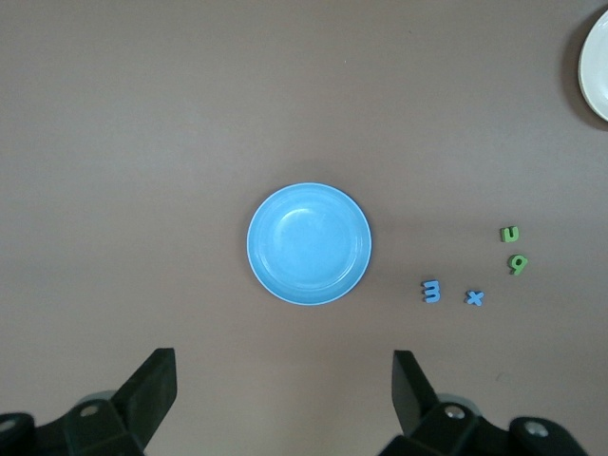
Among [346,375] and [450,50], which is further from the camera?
[346,375]

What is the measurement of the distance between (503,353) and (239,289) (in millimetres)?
474

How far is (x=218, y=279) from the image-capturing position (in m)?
0.624

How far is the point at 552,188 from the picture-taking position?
606 mm

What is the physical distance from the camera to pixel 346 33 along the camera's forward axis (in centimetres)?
57.3

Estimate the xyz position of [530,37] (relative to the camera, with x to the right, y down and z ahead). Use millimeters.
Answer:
(353, -307, 576)

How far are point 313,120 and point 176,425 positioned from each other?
585 millimetres

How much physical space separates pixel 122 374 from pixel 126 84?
0.493m

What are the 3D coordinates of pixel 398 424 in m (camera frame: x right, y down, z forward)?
(0.165, 0.346, 0.659)

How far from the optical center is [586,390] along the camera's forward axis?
652mm

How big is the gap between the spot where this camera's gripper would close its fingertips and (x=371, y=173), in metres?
0.480

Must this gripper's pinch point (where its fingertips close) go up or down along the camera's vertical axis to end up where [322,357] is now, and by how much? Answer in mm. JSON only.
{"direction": "down", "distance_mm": 157}

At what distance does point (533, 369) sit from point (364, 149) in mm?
489

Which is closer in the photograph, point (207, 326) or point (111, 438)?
point (111, 438)

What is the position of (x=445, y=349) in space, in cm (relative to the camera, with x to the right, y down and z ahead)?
(24.1, 20.5, 64.1)

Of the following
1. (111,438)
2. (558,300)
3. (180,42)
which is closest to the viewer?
(111,438)

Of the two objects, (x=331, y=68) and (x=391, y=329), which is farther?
(x=391, y=329)

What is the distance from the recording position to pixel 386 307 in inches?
24.84

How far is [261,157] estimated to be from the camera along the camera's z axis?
0.598 meters

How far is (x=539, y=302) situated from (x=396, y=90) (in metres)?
0.435

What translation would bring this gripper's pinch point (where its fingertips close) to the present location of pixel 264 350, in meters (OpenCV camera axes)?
(-0.064, 0.143, 0.476)

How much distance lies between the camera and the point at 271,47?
1.888ft

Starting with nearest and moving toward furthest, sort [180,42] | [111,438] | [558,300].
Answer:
[111,438], [180,42], [558,300]

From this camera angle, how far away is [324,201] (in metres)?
0.599

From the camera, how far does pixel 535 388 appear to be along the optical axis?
0.651 metres

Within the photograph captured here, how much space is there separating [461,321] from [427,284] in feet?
0.303

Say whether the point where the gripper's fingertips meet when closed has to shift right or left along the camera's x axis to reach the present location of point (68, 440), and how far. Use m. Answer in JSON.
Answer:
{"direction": "left", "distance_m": 0.051}
